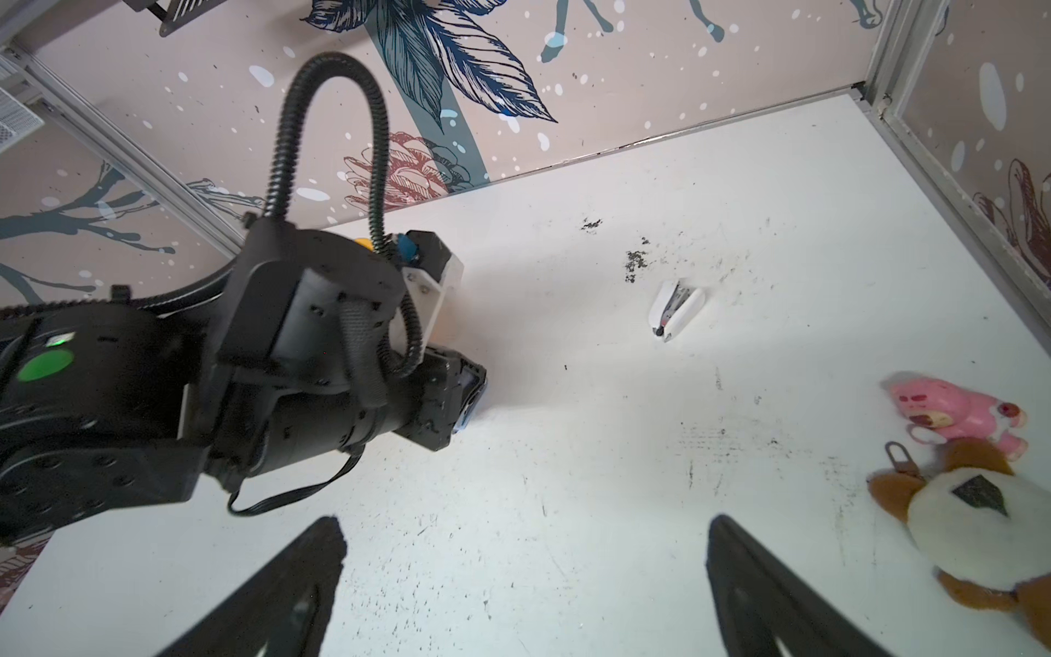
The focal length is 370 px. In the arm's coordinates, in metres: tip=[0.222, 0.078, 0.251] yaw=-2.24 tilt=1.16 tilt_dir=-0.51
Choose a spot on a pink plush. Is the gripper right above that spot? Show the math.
Pink plush: pixel (961, 409)
Spot straight below the gripper: (631, 595)
Error right in the image ≈ 0.236 m
Error up in the image ≈ 0.086 m
Image right, in the arm's axes = (cos(yaw), sin(yaw)) = (cos(-2.24), sin(-2.24)) = (-0.620, -0.784)
Image up, in the arm's axes = (-sin(yaw), cos(yaw)) = (0.784, -0.620)
Move = error right × image right + error up × image up = 0.236 × (-0.620, -0.784) + 0.086 × (0.784, -0.620) = (-0.079, -0.238) m
Goal = tip + move = (0.222, 0.078) + (-0.079, -0.238) = (0.143, -0.160) m
Distance to move = √((-0.079)² + (-0.238)²) = 0.251 m
Lined up (within 0.02 m)? 0.251 ≥ 0.02, so no
